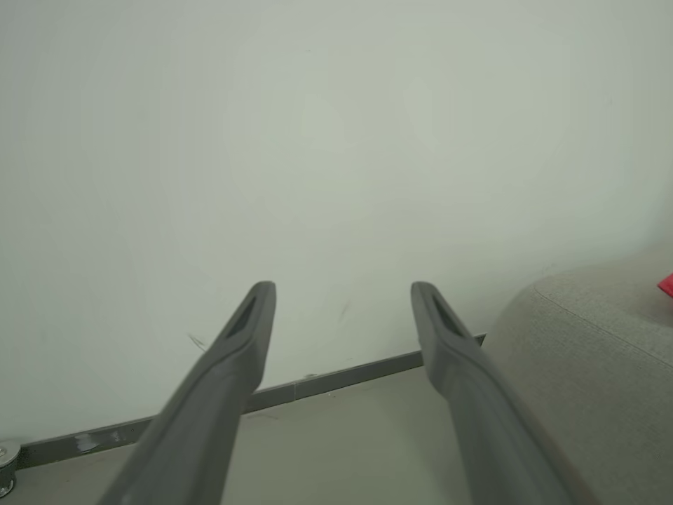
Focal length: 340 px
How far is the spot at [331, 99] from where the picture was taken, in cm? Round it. roughly 54 centimetres
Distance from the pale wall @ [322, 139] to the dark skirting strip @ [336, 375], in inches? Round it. roughly 19 inches
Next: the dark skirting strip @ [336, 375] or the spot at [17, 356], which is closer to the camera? the spot at [17, 356]
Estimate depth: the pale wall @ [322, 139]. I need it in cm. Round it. roughly 56 centimetres
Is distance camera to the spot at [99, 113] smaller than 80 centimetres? yes
